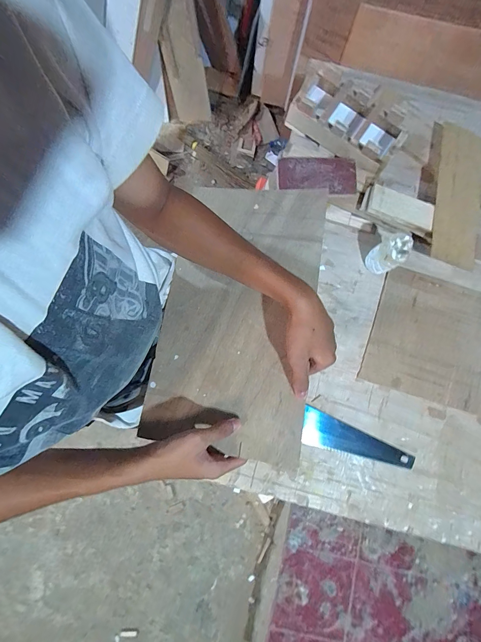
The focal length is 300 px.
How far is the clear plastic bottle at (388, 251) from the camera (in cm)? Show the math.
Opposite edges: (370, 272), (409, 235)
Physical size ≈ 12.8 cm
Size in the image = √((409 − 370)² + (272 − 235)²) = 54 px
Depth = focal length × physical size / size in the image = 300 × 12.8 / 54 = 71.1 cm
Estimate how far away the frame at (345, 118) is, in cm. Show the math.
Opposite edges: (300, 88), (402, 143)
Physical size ≈ 29.2 cm
Size in the image = √((402 − 300)² + (143 − 88)²) = 116 px
Depth = focal length × physical size / size in the image = 300 × 29.2 / 116 = 75.5 cm
